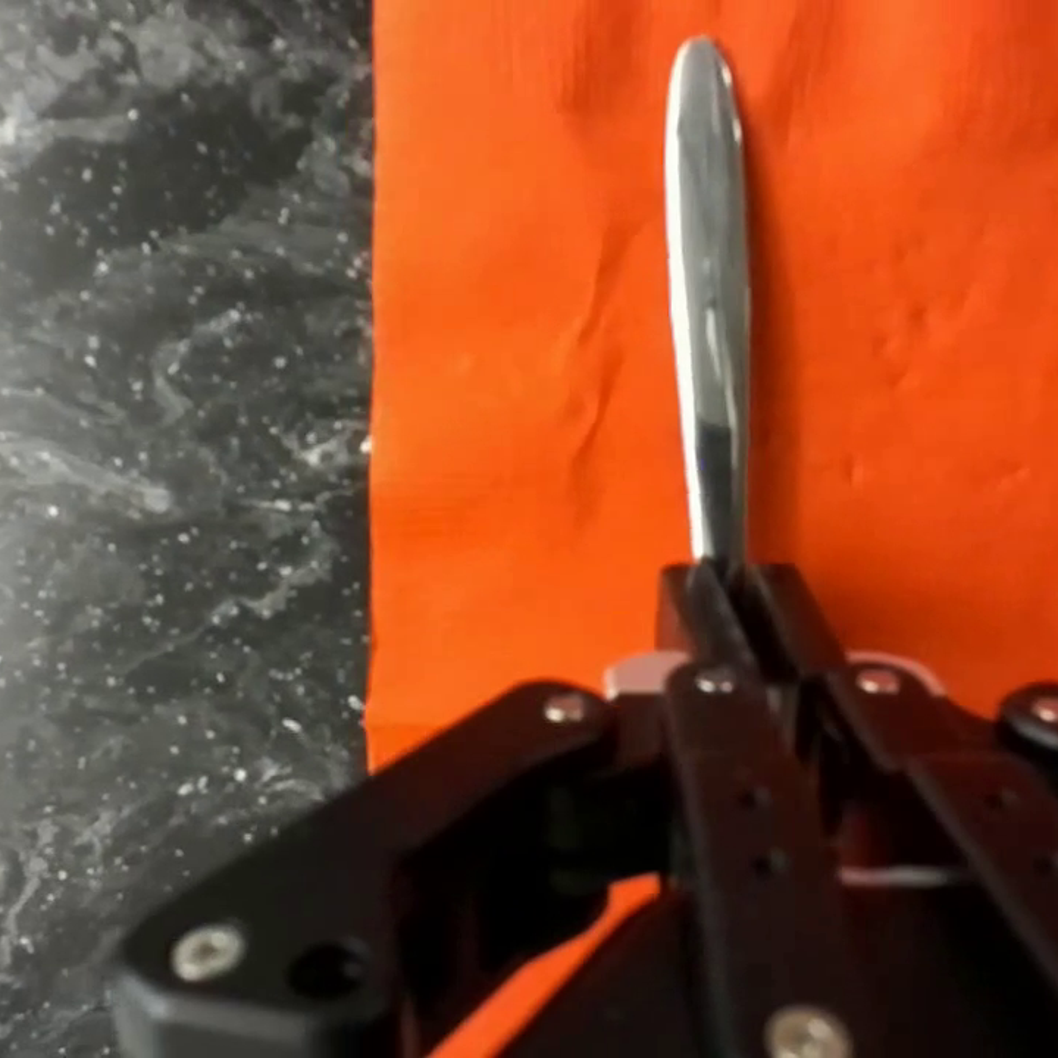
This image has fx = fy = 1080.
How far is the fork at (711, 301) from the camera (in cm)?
17.3
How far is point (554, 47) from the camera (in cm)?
17.2
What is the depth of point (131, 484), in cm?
18.4
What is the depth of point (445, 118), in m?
0.17
